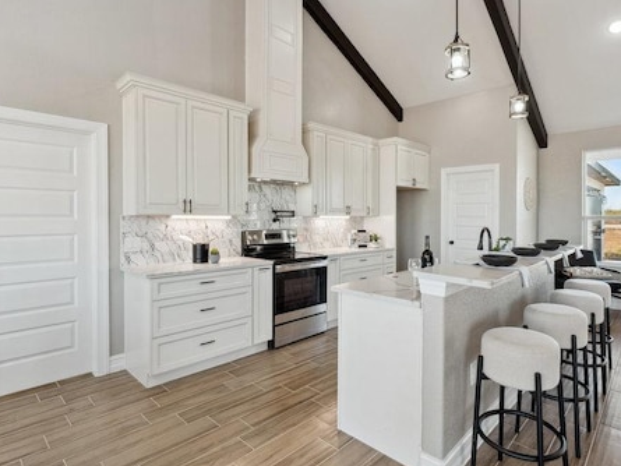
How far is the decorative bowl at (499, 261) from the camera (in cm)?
234.0
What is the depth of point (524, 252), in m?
3.109
